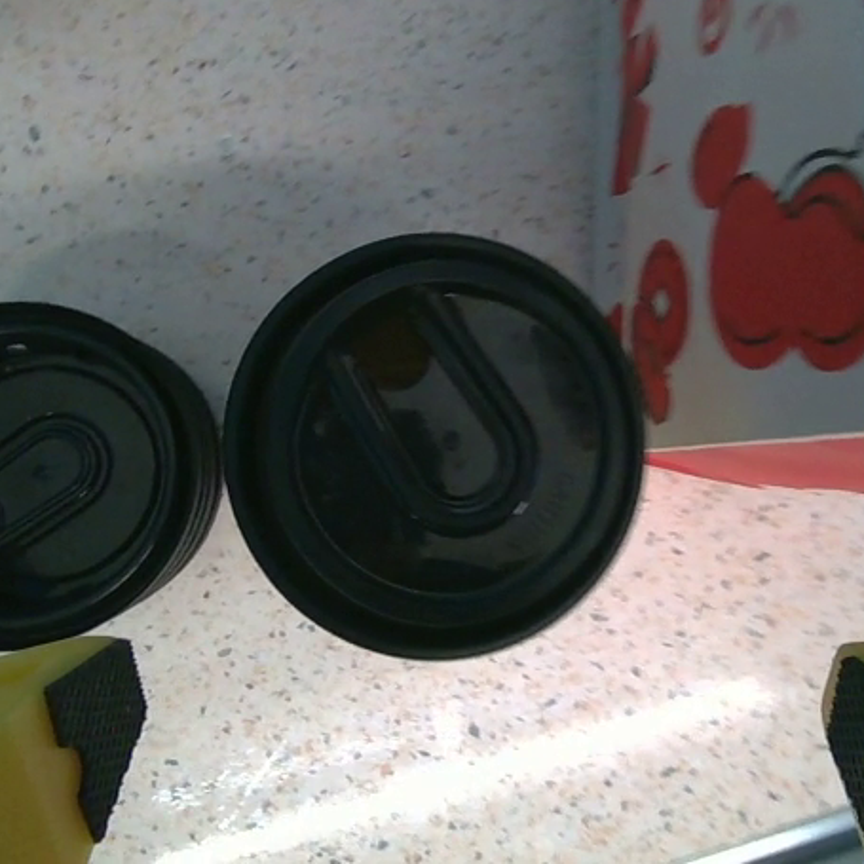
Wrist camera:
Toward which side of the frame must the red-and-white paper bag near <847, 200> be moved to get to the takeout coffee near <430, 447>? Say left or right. left
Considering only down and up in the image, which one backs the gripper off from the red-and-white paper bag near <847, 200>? down
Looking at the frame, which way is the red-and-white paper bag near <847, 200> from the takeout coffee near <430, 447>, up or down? up
